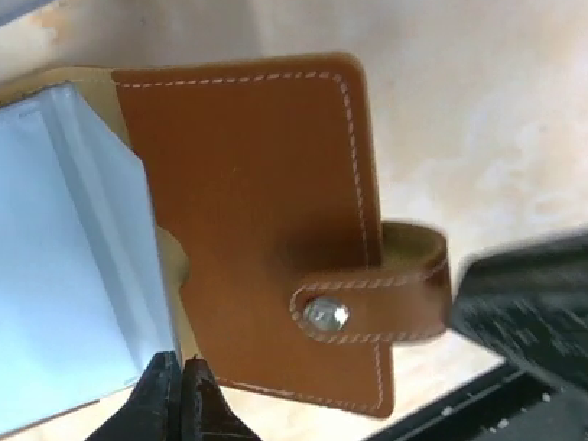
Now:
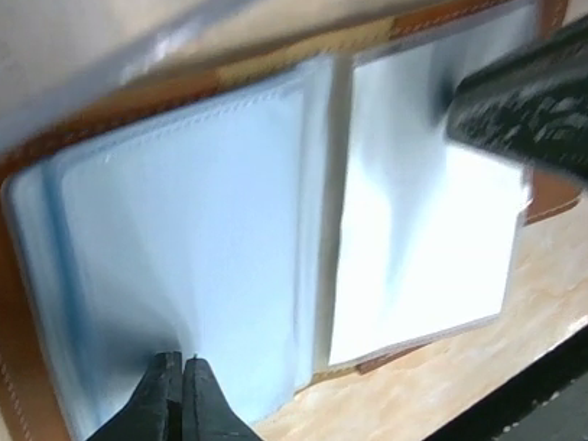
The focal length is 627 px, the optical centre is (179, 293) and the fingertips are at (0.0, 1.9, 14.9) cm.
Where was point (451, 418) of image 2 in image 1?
[375, 431]
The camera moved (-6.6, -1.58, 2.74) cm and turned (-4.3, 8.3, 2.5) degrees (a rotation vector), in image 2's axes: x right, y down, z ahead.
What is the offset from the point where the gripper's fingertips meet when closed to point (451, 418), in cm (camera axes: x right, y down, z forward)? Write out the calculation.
In image 1: (375, 431)
Lens distortion: small
With the camera's turn undone = (375, 431) rotated by (4.3, -8.3, -2.5) degrees = (282, 372)
Shift in x = 282 - 451 = -169 px
Pixels from centre = 282 - 179 = 103 px
Depth = (focal length * move right - pixels from centre * move ahead) / shift = (627 * (-6.6) - 103 * 2.74) / (-169) = (-4138.2 - 282.22) / (-169) = -4420.42 / (-169) = 26.2 cm
Right of the camera ~ 11.5 cm
Down from the camera ~ 5.3 cm
From the fingertips = (right, down, depth) - fingertips = (11.5, 5.3, 26.2) - (0.0, 1.9, 14.9) = (11.5, 3.4, 11.3) cm
If I closed now, would that point be between the fingertips? no
